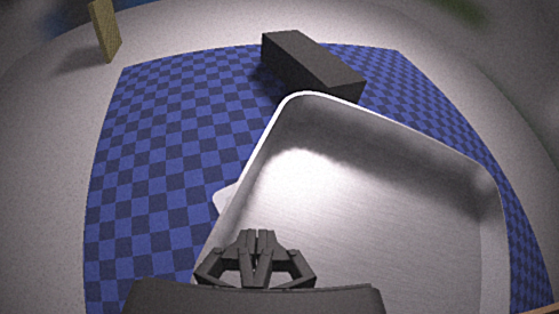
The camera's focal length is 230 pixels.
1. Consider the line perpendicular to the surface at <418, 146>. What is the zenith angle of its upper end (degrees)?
90 deg
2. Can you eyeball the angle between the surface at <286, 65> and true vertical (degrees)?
0 deg
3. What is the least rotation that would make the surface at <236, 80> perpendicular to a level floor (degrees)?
90 deg
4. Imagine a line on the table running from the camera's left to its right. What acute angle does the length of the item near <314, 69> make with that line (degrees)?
61 deg
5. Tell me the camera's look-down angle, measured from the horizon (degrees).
52 deg
